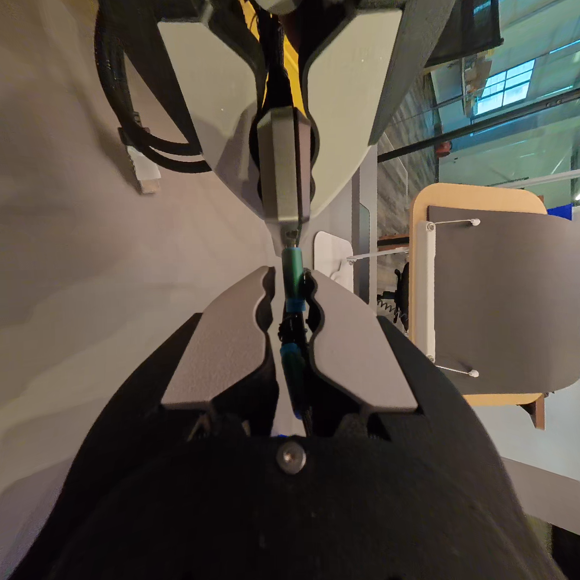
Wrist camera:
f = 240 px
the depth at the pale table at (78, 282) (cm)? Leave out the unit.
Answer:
18
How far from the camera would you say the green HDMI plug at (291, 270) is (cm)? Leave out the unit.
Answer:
12
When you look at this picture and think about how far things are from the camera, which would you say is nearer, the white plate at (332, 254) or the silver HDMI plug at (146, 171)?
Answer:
silver HDMI plug
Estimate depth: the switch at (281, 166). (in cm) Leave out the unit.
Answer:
9
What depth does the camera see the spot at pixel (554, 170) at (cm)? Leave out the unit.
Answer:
421
